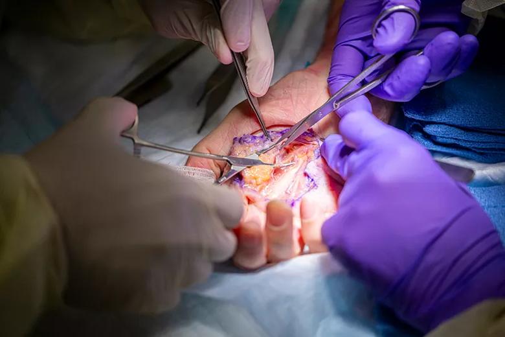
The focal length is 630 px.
how far away is the surgical scissors near column 210, row 156 from the camera in this shot
Answer in a sentence. Seen from the camera, the surgical scissors near column 210, row 156 lies at a depth of 41.8 centimetres.
